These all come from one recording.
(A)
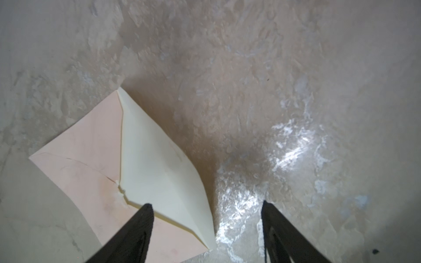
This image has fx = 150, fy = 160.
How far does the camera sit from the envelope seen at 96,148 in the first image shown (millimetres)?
147 millimeters.

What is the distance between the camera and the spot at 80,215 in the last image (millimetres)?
163 millimeters.

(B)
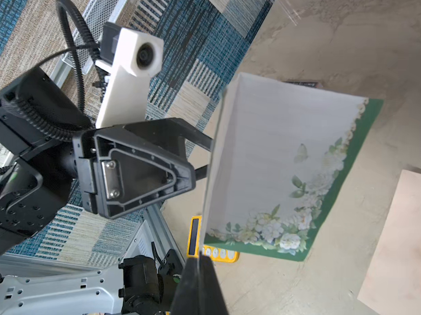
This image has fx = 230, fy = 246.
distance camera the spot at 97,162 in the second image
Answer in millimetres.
169 millimeters.

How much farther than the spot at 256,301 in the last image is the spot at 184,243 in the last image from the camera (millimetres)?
181 millimeters.

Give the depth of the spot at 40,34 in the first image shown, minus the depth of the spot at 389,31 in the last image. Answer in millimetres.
-240 millimeters.

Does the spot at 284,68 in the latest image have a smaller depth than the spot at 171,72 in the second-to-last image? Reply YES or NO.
NO.

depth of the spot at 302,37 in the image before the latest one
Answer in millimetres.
103 millimeters.

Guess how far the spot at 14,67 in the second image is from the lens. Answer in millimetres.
479 millimeters.

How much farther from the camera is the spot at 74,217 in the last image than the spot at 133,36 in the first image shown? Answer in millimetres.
544 millimeters.

